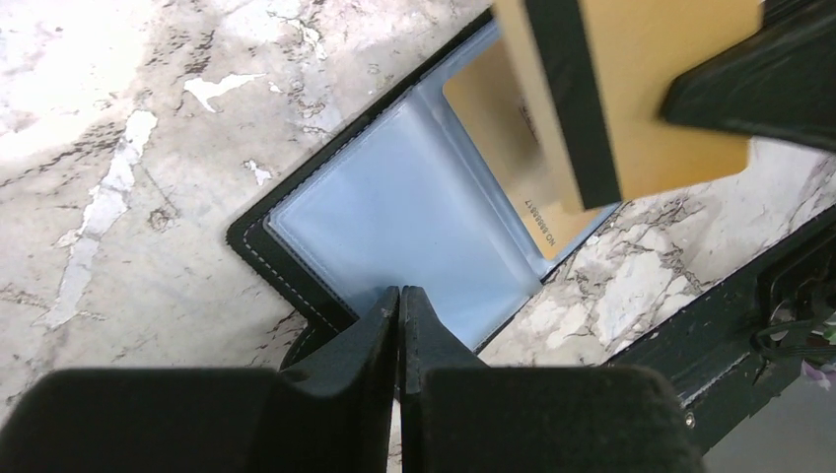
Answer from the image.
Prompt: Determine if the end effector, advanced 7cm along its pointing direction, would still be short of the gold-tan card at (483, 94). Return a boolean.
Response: False

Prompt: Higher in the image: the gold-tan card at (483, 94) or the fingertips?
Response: The gold-tan card at (483, 94)

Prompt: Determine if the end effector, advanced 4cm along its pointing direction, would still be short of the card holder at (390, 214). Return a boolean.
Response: False

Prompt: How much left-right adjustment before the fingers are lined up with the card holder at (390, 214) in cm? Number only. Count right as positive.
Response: -0.3

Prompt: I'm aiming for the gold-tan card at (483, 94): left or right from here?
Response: right

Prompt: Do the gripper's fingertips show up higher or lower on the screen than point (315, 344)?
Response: Higher

